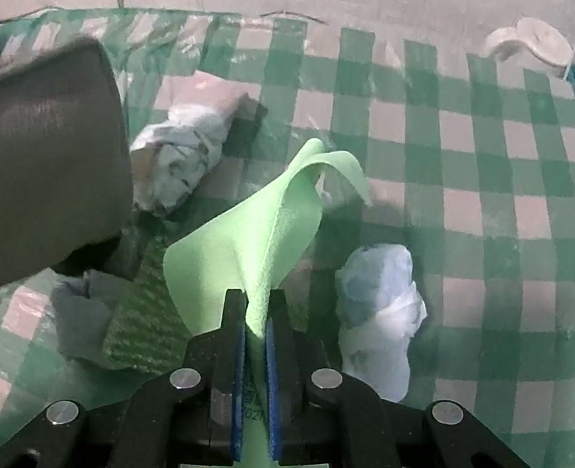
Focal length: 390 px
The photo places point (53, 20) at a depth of thirty-one centimetres.
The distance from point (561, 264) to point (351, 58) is twenty-four centimetres.
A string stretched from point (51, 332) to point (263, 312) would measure nineteen centimetres.
